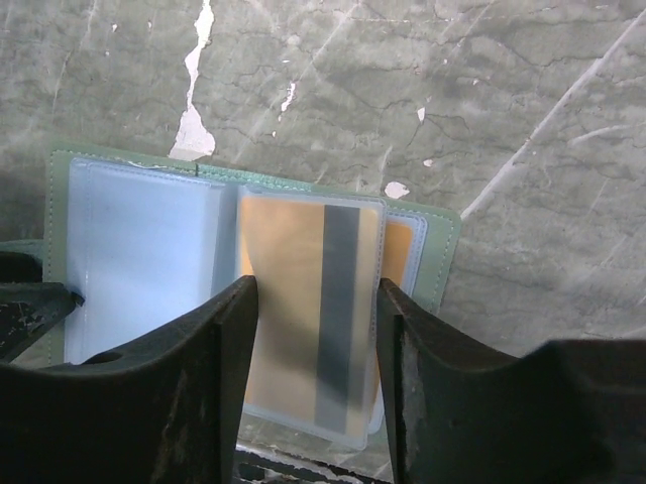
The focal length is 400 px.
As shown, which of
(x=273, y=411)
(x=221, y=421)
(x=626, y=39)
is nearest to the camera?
(x=221, y=421)

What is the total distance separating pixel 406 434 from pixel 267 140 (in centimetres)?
10.9

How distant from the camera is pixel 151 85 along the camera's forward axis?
147 mm

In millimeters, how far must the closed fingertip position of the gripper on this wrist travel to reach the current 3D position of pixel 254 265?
27

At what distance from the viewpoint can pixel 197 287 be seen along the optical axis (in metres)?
0.156

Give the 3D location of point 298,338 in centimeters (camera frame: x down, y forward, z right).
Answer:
(3.9, 15.6, -1.3)

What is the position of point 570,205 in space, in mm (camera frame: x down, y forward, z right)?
(-13, 147, 90)

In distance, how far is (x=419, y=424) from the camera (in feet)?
0.253

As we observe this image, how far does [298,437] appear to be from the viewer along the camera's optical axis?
18.5 centimetres

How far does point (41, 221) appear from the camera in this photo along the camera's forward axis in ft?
0.543

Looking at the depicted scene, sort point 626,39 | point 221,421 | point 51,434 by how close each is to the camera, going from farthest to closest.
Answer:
1. point 626,39
2. point 221,421
3. point 51,434

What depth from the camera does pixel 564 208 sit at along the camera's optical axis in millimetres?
147

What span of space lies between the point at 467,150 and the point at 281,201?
7.1cm

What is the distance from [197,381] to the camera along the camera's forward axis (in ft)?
0.275

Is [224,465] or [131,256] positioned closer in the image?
[224,465]

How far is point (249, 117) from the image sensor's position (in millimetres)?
148

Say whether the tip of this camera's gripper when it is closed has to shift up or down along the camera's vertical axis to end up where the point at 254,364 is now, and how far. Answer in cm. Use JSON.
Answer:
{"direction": "down", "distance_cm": 3.5}

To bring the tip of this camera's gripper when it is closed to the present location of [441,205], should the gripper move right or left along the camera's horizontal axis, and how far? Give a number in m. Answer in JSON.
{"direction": "right", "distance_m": 0.045}

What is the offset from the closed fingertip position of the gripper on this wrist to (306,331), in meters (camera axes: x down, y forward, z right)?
(0.019, 0.006, -0.006)

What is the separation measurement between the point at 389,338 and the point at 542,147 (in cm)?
9.2

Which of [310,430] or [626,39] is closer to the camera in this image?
[626,39]

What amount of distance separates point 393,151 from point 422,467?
104 millimetres

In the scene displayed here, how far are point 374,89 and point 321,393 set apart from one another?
0.120 m

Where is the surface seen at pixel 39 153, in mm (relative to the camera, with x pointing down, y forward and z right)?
(-34, 158, -117)

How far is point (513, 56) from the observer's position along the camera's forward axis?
0.443 feet

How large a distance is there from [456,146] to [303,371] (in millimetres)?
106
